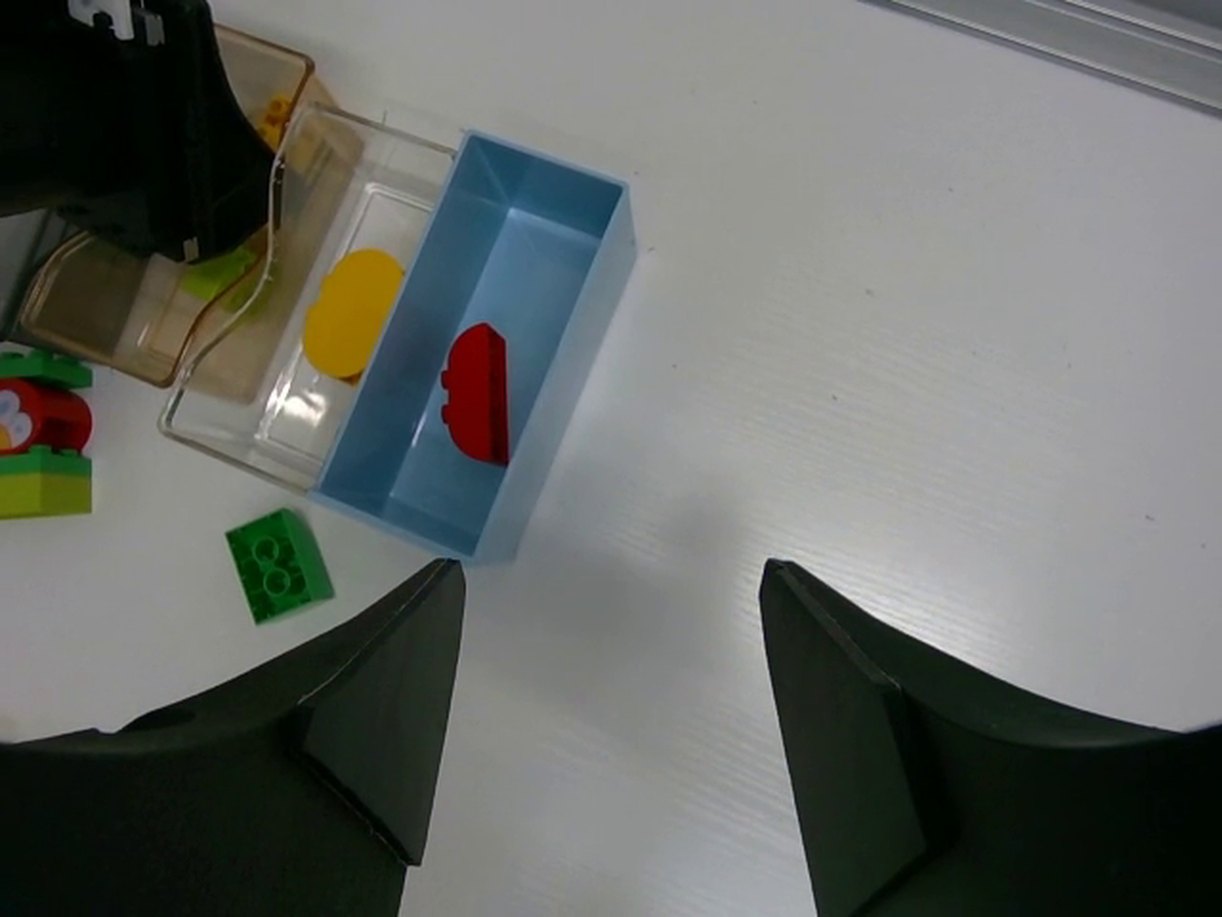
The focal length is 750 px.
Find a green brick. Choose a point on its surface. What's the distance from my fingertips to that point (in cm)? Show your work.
Where the fingertips would meet: pixel (610, 577), depth: about 14.9 cm
Green brick: pixel (277, 558), depth: about 35.4 cm
Forward = object depth - fingertip depth = 35.4 - 14.9 = 20.5 cm
Right of the fingertips: about -16.1 cm
Down from the fingertips: about 2.1 cm
Distance = sqrt(forward^2 + right^2 + down^2) = sqrt(20.5^2 + (-16.1)^2 + 2.1^2) = 26.2 cm
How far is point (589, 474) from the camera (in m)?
0.365
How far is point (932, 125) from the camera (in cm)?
36.9
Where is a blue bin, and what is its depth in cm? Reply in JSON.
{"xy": [527, 249], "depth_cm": 37.5}
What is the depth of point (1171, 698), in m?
0.332
